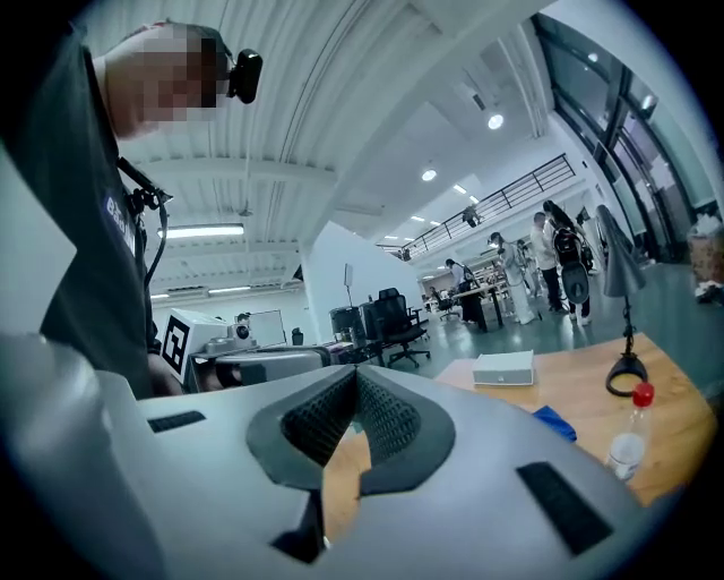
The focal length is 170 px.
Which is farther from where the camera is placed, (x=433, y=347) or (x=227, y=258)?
(x=227, y=258)

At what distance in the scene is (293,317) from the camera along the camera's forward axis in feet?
15.261

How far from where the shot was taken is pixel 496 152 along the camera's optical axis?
11.541 ft

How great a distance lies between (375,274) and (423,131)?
3.688 metres

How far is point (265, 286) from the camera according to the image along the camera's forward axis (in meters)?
4.489

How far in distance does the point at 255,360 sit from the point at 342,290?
11.649ft

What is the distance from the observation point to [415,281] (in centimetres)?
488.2

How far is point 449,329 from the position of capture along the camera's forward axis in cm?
343.9

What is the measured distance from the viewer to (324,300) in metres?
3.402

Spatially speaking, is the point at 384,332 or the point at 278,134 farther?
the point at 384,332

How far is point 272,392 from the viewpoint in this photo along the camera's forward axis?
6.3cm

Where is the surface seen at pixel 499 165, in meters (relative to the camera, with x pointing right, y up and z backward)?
(4.124, 3.563, -3.625)

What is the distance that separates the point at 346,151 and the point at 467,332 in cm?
335.4

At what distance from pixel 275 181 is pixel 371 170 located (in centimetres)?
278.0

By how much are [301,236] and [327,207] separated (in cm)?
119.6

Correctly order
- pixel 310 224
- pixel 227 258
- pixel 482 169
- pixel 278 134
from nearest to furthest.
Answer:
pixel 278 134 → pixel 310 224 → pixel 227 258 → pixel 482 169

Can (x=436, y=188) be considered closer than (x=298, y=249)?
No

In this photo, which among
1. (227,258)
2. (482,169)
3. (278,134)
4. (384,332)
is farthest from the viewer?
(482,169)

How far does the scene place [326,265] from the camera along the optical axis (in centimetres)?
357.5

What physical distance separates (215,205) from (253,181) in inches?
28.26

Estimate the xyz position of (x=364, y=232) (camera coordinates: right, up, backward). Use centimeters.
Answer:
(11.9, 155.3, -488.8)

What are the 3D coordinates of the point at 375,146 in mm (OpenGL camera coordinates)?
(141, 1376, -1419)

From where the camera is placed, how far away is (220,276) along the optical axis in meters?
3.829
